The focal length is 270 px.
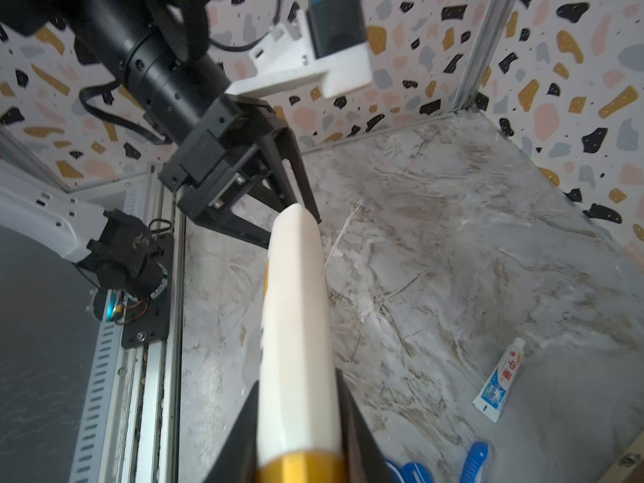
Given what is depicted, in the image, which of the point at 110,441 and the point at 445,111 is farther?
the point at 445,111

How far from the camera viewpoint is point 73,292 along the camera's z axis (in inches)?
17.90

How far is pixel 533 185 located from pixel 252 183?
0.587 meters

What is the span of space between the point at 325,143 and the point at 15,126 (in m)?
0.656

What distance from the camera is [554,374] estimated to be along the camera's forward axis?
38.0 cm

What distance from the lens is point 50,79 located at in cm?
44.8

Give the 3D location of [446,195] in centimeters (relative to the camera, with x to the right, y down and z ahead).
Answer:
(23.7, -8.4, 54.5)

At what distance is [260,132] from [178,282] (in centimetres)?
39.5

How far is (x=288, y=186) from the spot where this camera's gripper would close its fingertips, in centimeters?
11.4

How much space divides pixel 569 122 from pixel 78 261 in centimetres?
80.8

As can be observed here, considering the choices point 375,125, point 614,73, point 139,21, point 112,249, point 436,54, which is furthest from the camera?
point 375,125

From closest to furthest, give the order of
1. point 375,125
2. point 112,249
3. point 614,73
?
point 112,249 < point 614,73 < point 375,125

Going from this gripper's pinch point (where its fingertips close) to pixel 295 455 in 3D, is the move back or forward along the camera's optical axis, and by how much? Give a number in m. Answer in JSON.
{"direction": "back", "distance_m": 0.026}

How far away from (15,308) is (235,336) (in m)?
0.420

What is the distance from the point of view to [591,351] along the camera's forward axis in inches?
15.50

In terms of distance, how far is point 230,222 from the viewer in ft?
0.542

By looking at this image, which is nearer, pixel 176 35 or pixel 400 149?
pixel 176 35

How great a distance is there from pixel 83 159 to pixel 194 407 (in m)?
0.569

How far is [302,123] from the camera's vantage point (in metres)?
0.659

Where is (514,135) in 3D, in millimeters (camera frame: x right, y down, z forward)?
(415, -215, 626)

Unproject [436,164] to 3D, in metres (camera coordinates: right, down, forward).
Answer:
(0.237, -0.152, 0.591)

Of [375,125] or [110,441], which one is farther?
[375,125]

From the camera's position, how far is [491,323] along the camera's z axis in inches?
16.33

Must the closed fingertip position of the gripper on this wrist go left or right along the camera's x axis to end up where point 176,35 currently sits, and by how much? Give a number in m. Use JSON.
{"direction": "left", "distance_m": 0.076}

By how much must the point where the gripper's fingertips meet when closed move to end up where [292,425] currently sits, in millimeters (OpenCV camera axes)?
(-1, -4, -22)

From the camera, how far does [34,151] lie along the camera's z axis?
0.525 m

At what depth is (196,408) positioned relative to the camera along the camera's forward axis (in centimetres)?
36.2
